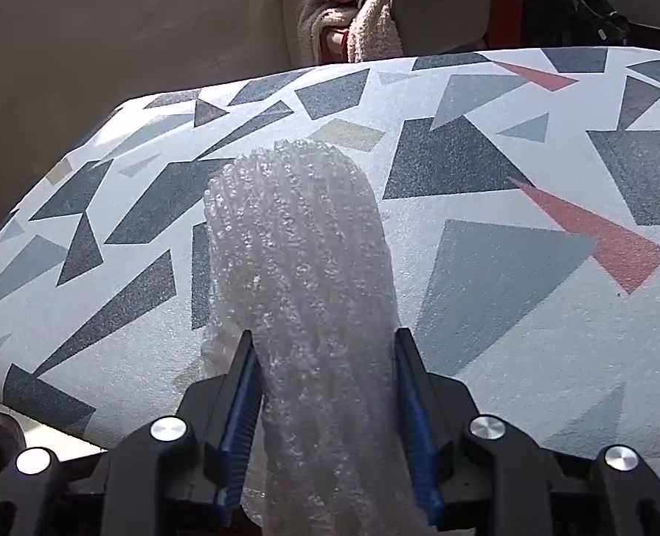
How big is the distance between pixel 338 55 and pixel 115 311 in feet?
3.038

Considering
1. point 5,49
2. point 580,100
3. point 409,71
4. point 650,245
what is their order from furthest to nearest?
point 5,49 > point 409,71 > point 580,100 > point 650,245

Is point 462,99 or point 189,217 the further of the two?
point 462,99

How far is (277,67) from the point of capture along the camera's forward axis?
52.80 inches

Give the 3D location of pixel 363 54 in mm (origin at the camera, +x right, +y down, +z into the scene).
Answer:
(72, -443, 873)

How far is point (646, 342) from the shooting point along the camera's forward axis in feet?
0.655

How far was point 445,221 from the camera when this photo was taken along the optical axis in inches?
12.36

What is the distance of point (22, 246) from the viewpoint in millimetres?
453

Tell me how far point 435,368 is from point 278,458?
0.481 ft

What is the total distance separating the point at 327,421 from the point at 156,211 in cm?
38.6

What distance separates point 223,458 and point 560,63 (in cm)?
59.6

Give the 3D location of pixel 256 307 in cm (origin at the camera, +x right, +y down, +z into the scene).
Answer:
(-1.7, 0.9, 10.3)

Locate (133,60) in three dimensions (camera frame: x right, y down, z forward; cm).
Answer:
(-59.3, -61.6, 117.2)

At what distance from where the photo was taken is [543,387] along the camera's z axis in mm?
204

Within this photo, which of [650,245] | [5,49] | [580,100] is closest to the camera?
[650,245]

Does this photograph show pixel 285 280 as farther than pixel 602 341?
No

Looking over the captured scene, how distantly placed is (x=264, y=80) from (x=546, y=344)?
59.8cm

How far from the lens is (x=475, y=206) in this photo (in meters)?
0.318

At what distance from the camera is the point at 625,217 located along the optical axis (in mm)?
269

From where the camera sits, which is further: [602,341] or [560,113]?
[560,113]

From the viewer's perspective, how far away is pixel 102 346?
301 millimetres

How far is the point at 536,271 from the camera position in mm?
259

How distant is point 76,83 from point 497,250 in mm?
1341
